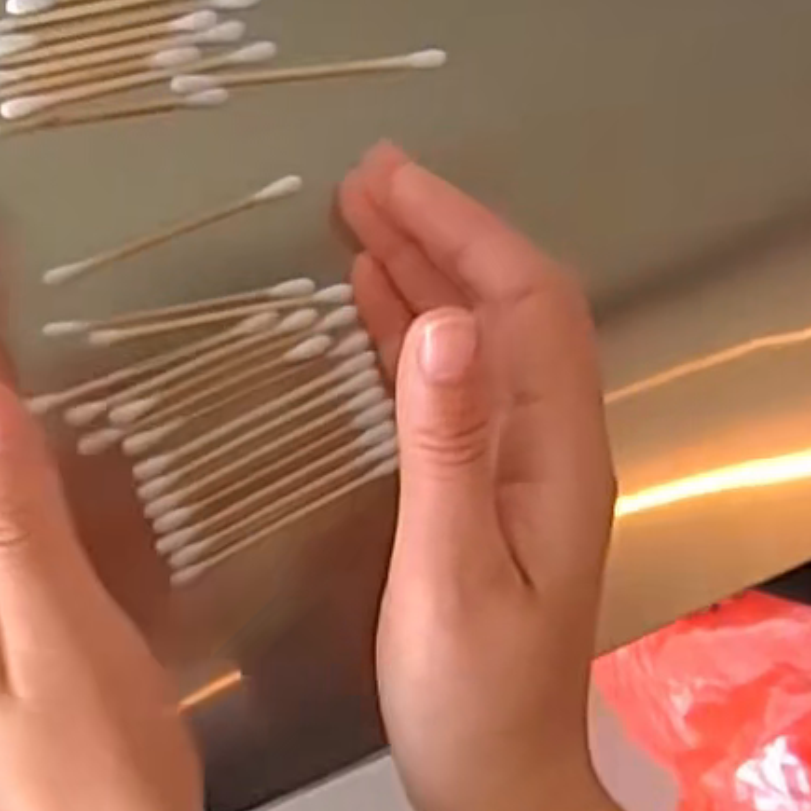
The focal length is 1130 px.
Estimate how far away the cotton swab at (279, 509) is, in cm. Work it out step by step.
Endpoints: (169, 571), (395, 449)
Actual size ≈ 6.9 cm
Size in pixels = √((395 − 169)² + (571 − 449)²) = 257 px
Distance from the camera = focal length × actual size ÷ size in pixels = 1130 × 6.9 ÷ 257 = 30.3 cm
